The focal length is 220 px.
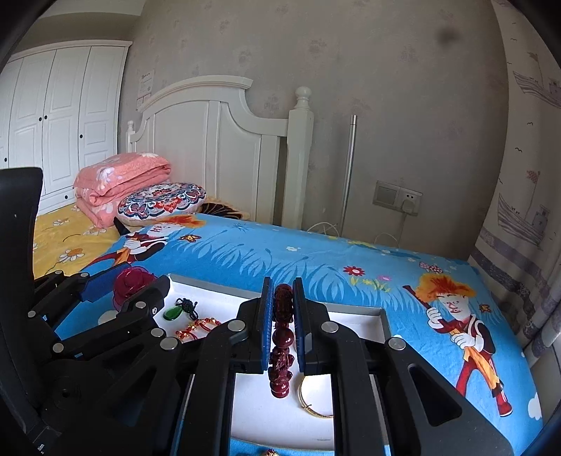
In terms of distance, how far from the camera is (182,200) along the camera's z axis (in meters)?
0.708

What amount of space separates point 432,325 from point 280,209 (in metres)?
0.727

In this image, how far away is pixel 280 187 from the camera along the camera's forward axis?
0.869 m

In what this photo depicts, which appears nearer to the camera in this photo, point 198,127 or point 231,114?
point 231,114

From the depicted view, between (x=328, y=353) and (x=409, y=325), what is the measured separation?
0.265 metres

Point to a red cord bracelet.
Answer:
[199,323]

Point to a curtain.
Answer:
(525, 175)

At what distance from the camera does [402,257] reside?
0.425 meters

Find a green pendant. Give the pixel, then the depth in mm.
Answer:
(170,313), 234 mm

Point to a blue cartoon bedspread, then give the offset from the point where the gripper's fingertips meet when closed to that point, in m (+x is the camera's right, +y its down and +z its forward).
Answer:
(385, 280), offset (0.183, 0.050, 0.221)

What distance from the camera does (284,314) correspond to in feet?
0.350

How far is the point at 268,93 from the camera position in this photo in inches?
30.74

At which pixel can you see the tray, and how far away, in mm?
[350,312], 247 mm

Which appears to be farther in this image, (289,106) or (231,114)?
(231,114)

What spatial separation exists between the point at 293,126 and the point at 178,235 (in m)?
0.550

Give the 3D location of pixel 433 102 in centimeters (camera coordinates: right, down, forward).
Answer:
(52.1, -44.7, 50.8)

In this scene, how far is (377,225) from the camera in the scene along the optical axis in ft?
2.488

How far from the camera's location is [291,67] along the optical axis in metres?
0.693

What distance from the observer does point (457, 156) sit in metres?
0.529

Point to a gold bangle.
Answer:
[312, 402]

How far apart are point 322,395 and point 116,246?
458 millimetres

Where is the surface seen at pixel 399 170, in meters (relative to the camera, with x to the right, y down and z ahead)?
(0.412, -0.217, 0.659)

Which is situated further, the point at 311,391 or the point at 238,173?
the point at 238,173
